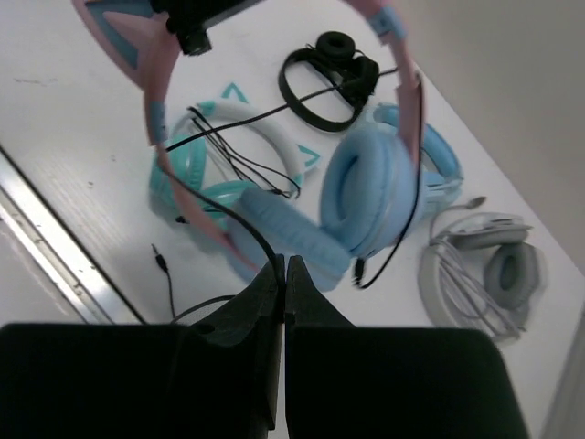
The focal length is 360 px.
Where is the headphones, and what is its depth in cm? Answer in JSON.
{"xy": [494, 306], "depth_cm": 57.5}
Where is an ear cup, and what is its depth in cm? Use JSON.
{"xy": [368, 185], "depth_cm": 22.7}
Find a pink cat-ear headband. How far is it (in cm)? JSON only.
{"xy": [132, 34], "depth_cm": 18.7}
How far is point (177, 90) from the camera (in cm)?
48.8
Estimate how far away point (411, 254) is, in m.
0.570
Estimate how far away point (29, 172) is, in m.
0.380
